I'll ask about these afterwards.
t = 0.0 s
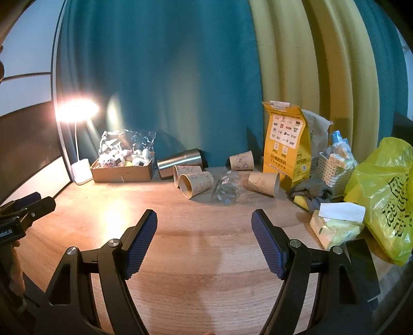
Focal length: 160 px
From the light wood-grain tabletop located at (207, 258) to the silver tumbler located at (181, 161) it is 34 cm.
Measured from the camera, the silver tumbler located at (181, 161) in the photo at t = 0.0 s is 53 cm away.
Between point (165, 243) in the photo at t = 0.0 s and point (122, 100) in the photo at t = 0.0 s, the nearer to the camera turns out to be point (165, 243) in the photo at t = 0.0 s.
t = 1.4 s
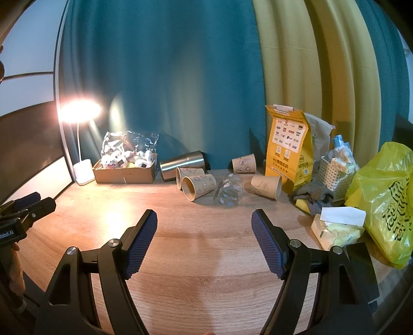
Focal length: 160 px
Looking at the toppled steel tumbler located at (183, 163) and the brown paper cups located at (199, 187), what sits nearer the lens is the brown paper cups.
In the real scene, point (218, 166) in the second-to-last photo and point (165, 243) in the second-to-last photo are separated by 40 cm, point to point.
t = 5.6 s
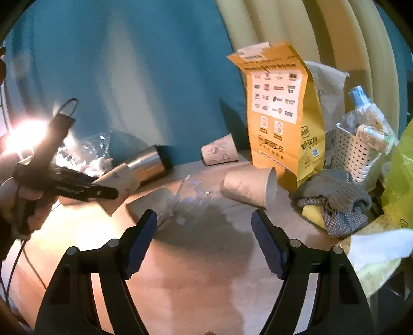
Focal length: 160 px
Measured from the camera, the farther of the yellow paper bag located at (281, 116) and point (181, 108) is point (181, 108).
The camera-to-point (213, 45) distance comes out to 31 cm.
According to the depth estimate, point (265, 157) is 31 cm from the camera.
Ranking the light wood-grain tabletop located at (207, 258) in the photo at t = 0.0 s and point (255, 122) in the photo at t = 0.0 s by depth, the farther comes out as point (255, 122) in the photo at t = 0.0 s.
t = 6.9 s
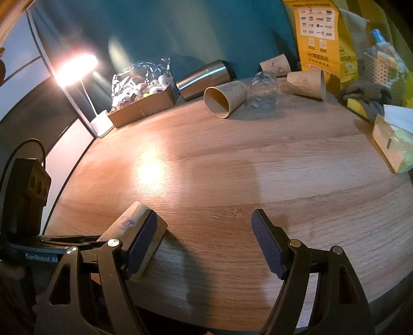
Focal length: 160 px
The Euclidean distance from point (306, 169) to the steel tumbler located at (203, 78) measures 36 cm.
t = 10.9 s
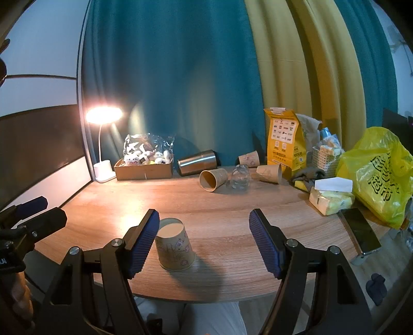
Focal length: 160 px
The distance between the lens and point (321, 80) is 50 cm.
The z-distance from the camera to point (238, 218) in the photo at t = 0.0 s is 37 cm.
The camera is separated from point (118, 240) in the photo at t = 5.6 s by 7 cm.
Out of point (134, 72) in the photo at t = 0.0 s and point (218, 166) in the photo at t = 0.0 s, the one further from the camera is point (218, 166) in the photo at t = 0.0 s.
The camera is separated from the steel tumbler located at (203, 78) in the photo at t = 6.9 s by 40 cm.
